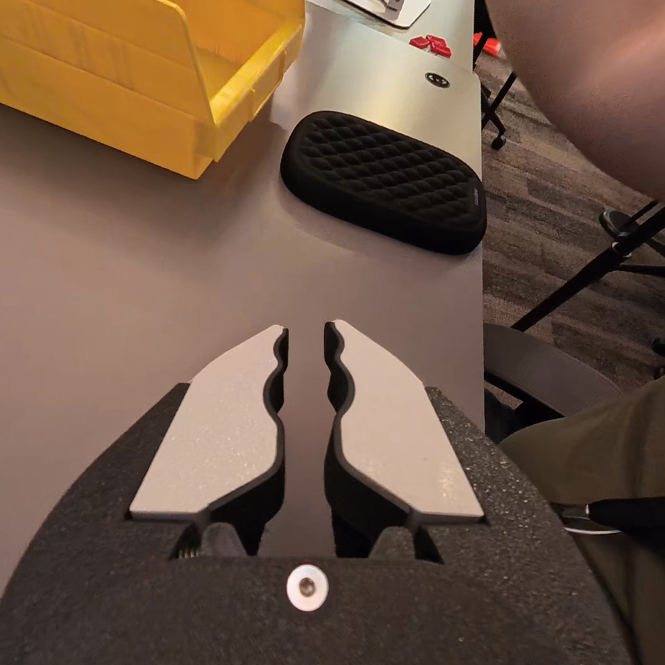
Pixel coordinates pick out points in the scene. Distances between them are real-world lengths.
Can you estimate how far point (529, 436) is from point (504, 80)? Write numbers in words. Three hundred three centimetres
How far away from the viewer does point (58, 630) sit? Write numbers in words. Four centimetres
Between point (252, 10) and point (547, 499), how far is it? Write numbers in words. Forty-eight centimetres
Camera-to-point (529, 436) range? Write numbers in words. Thirty-two centimetres
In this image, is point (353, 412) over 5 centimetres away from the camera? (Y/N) Y
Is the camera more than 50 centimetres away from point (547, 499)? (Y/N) N
